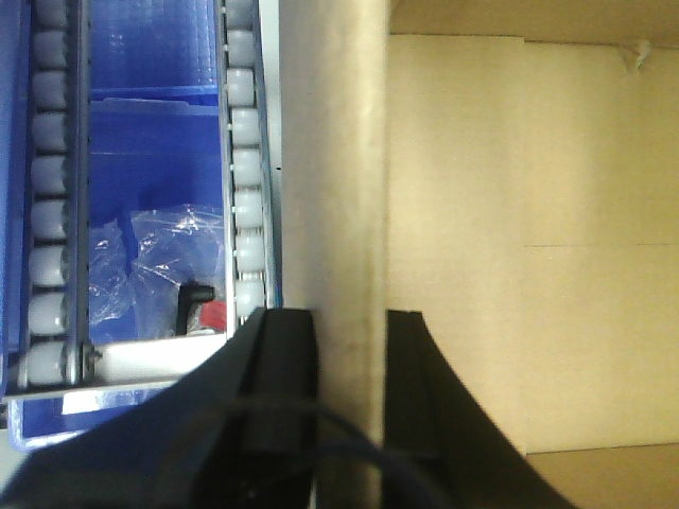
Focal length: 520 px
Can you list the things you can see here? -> Cardboard box, rows of rollers, blue bin, clear plastic, dark gripper
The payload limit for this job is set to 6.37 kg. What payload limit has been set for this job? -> 6.37 kg
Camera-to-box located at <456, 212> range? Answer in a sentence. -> It's 316 mm away.
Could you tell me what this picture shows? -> A dark gripper is over the edge of an open cardboard box, next to rows of pale rollers and a blue bin holding clear plastic.
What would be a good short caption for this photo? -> Open cardboard box beside a roller track
